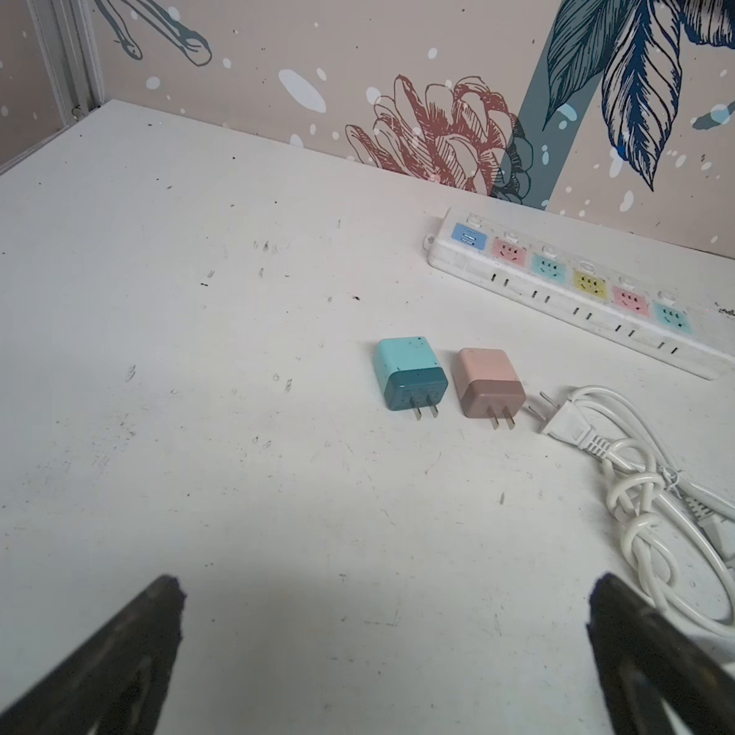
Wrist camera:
(1) Is a leftward move in the image the correct choice for getting from the long power strip to the turquoise plug at (410, 376)?
Solution: yes
(2) A pointer held at the long power strip should indicate the turquoise plug at (410, 376). Which way in the image does it aim horizontally, left or right?
Solution: left
(3) When adding a border on one side to centre the pink plug at (488, 383), which side is left without a border, left or right?
Solution: left
